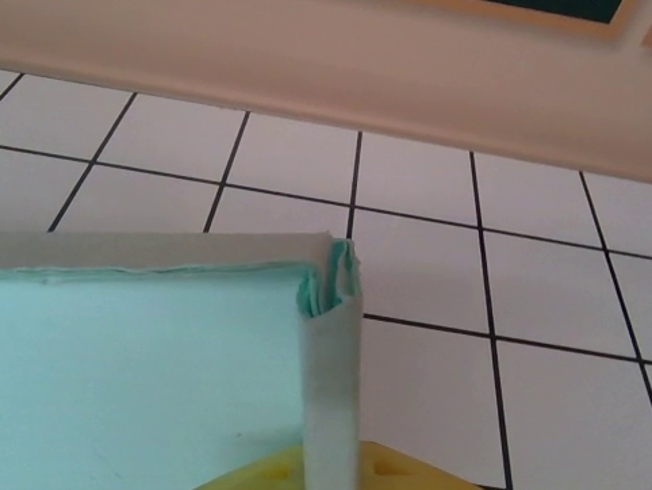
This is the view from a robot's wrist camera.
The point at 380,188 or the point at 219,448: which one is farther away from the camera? the point at 380,188
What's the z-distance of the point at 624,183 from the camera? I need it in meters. 0.479 m
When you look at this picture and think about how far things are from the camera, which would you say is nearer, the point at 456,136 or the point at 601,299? the point at 601,299
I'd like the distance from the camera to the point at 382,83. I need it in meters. 0.480 m
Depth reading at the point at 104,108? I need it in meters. 0.451 m
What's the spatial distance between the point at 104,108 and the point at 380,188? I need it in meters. 0.240 m
